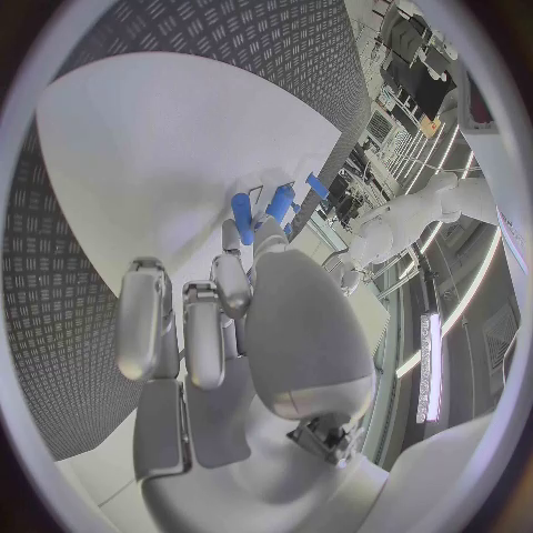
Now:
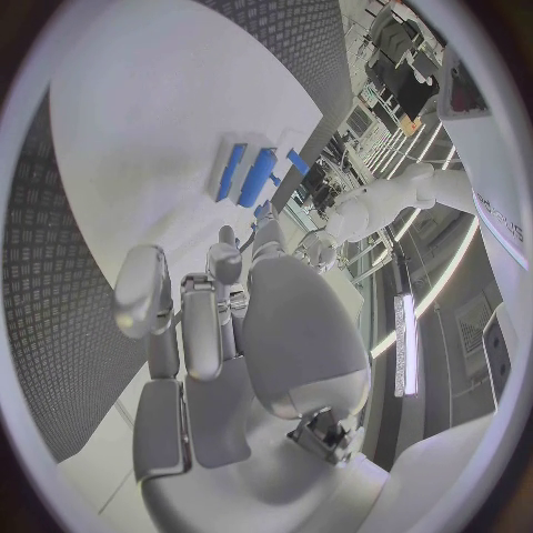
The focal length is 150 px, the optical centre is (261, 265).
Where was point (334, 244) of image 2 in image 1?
[358, 267]
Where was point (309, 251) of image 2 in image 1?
[331, 273]
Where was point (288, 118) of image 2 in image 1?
[304, 146]
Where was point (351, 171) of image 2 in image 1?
[374, 182]
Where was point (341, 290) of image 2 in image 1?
[366, 306]
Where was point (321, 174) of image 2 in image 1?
[343, 185]
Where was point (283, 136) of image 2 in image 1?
[301, 164]
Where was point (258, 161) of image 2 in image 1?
[275, 199]
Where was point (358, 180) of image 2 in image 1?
[381, 192]
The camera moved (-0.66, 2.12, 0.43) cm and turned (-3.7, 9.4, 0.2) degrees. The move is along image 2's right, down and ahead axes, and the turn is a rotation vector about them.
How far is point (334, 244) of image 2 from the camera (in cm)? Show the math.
Same point in image 1: (358, 267)
Lens distortion: too large to triangulate
Depth by eye ≈ 36.4 cm
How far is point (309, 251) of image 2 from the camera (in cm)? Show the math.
Same point in image 1: (331, 273)
Lens distortion: too large to triangulate
Depth by eye ≈ 38.2 cm
